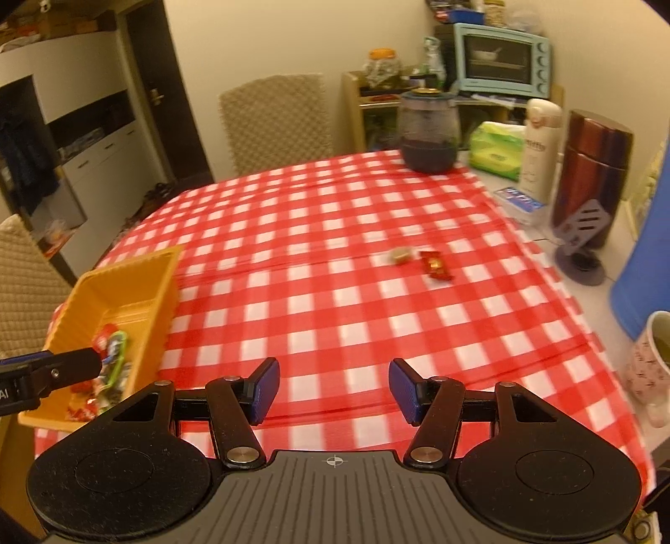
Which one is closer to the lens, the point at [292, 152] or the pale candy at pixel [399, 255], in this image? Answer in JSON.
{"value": "pale candy at pixel [399, 255]"}
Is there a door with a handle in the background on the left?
Yes, a dark one
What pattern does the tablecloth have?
Red and white checks
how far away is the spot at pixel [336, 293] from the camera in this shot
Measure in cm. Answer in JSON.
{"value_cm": 37.5}
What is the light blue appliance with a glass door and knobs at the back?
A toaster oven
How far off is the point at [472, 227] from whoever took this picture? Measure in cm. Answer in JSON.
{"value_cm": 42.5}
